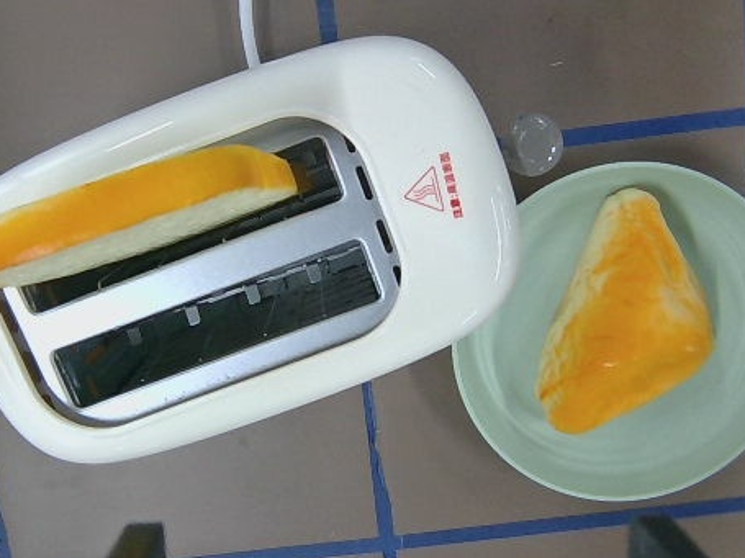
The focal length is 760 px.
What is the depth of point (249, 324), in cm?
32.7
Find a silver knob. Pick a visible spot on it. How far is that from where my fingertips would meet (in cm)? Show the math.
Where the fingertips would meet: pixel (391, 534), depth: about 16.0 cm
Silver knob: pixel (532, 139), depth: about 30.2 cm
Forward = object depth - fingertip depth = 30.2 - 16.0 = 14.2 cm
Right of the fingertips: about 6.6 cm
Down from the fingertips: about -10.5 cm
Straight-line distance = sqrt(forward^2 + right^2 + down^2) = sqrt(14.2^2 + 6.6^2 + (-10.5)^2) = 18.9 cm
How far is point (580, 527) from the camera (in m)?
0.48
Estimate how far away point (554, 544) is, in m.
0.48
